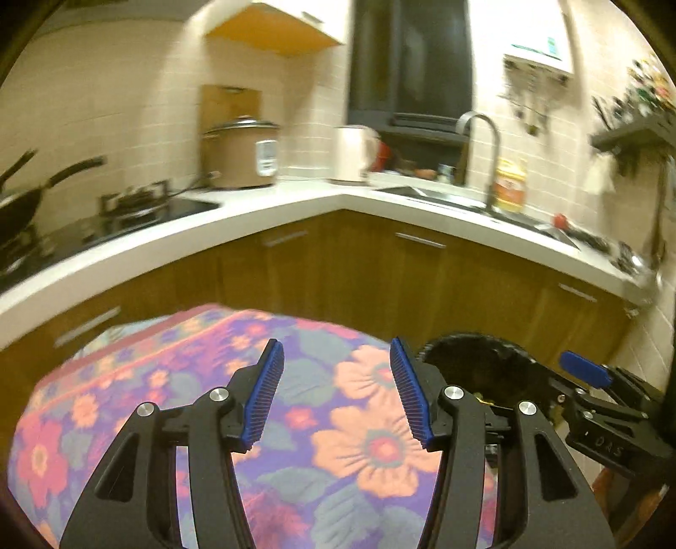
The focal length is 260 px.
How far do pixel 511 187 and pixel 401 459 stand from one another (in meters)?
1.110

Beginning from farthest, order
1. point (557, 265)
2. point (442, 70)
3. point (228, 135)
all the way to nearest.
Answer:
point (442, 70) → point (228, 135) → point (557, 265)

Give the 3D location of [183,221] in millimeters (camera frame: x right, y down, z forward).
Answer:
(-305, -114, 438)

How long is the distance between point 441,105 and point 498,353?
119.8 centimetres

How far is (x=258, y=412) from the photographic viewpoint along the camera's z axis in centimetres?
7.4

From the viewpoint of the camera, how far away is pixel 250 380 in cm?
8.2

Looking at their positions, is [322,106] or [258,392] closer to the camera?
[258,392]

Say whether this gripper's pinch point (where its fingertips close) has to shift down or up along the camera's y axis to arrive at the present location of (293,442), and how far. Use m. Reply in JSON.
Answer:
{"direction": "down", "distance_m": 0.116}

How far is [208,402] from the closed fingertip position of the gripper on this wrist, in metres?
0.076

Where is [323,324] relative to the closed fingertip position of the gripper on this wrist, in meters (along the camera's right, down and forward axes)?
(-0.021, 0.031, 0.237)

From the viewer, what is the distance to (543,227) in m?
0.775

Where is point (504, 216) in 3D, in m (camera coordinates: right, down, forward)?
(0.655, -0.245, 0.848)

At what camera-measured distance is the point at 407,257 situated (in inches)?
29.81

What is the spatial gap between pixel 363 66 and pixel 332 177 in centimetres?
90.3

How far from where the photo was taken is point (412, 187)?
111.5 cm

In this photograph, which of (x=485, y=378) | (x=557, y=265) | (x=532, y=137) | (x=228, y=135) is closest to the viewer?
(x=485, y=378)

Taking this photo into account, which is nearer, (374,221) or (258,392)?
(258,392)

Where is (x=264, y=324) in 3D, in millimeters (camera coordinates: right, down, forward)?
(-103, 63, 350)

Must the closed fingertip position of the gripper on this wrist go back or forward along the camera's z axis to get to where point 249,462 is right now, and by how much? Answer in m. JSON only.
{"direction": "forward", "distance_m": 0.047}

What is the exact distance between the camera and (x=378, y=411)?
238 millimetres

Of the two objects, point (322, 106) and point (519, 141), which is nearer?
point (519, 141)

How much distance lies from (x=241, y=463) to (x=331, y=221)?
71.7 centimetres

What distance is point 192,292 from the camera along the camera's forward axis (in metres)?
0.459

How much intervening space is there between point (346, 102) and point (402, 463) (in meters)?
1.575

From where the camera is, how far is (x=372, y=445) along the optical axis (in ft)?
0.668

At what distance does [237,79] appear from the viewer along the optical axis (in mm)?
843

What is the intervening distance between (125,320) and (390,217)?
69.8cm
